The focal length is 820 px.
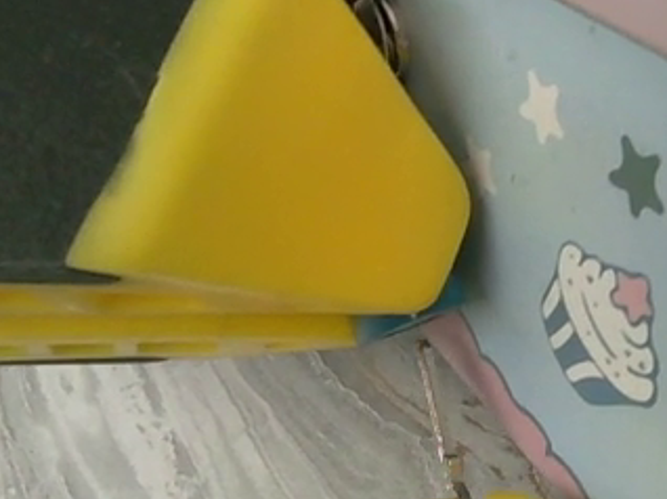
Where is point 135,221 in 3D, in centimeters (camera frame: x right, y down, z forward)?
(-1.4, -0.2, 6.4)

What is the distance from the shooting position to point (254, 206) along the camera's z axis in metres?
0.07

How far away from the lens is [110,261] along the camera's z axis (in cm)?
6.5

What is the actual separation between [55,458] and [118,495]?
0.02 m

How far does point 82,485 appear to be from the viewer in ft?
0.65

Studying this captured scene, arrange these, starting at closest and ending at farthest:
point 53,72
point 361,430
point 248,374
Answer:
point 53,72
point 361,430
point 248,374

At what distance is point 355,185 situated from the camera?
0.240 feet

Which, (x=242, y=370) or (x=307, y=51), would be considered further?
(x=242, y=370)

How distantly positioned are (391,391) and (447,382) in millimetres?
13

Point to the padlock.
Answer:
(445,294)

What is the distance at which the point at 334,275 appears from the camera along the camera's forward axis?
0.07m

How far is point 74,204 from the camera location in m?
0.06

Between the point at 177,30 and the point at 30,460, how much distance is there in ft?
0.57

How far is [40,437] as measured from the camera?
213 mm

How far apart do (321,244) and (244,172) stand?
1.1cm

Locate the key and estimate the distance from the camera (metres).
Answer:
(435,403), 0.175 metres

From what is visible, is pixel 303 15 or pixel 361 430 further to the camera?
pixel 361 430

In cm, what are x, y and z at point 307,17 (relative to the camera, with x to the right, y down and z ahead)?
(-0.2, -1.8, 6.4)

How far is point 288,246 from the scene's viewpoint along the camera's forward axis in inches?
2.79
